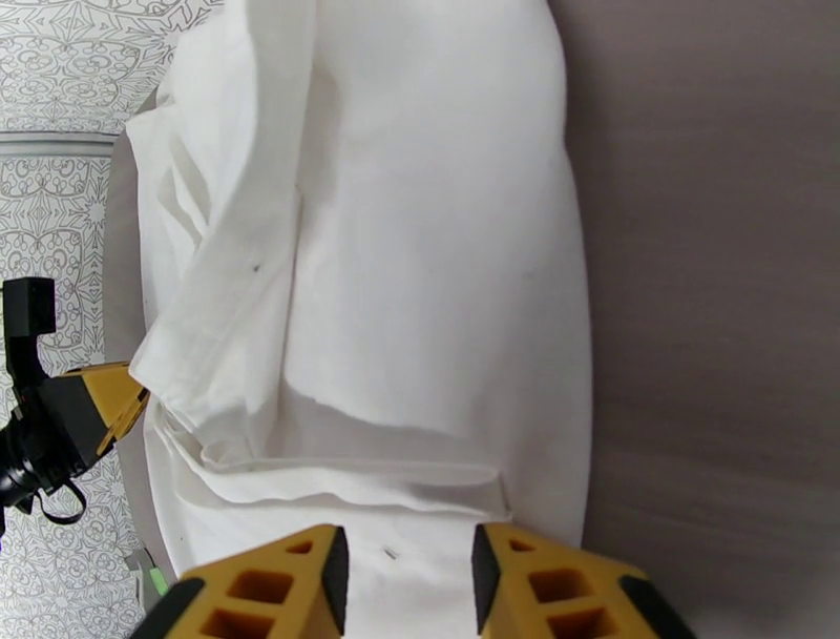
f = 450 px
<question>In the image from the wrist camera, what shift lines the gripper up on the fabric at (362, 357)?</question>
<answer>Jog 18 millimetres left and 22 millimetres up.</answer>
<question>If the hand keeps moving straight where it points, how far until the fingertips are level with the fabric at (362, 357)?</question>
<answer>Still 45 millimetres.</answer>
